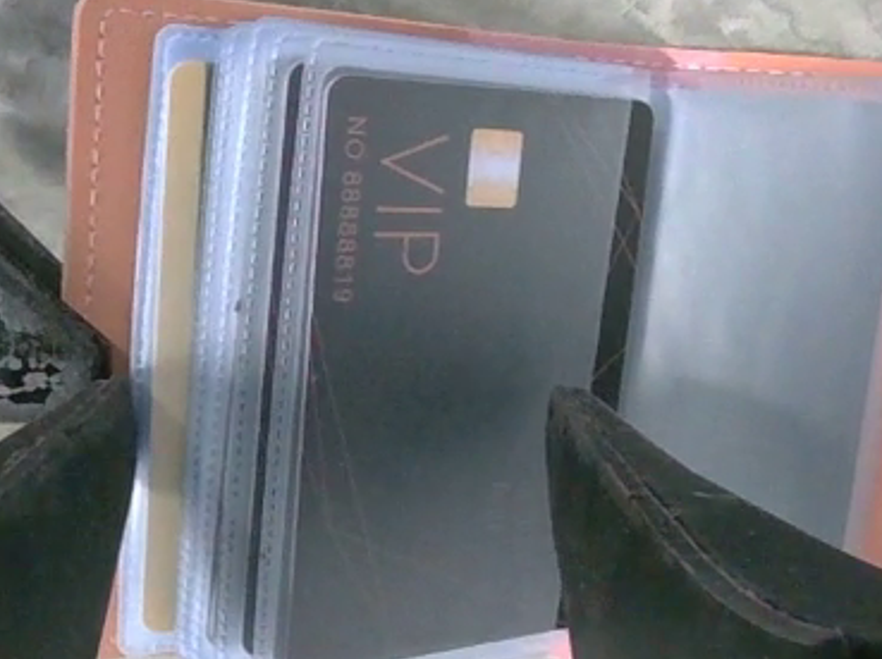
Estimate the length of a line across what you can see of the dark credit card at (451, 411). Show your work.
Actual size ≈ 8.4 cm
Edge pixels: (425, 652), (487, 87)
Size in the image = √((487 - 425)² + (652 - 87)²) = 568 px
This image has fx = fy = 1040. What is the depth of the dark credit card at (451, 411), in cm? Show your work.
Distance from the camera = focal length × actual size / size in the image = 1040 × 8.4 / 568 = 15.4 cm
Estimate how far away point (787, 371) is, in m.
0.154
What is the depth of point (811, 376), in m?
0.153
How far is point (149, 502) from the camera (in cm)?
15.0
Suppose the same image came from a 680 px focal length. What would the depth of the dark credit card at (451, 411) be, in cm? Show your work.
Distance from the camera = focal length × actual size / size in the image = 680 × 8.4 / 568 = 10.1 cm
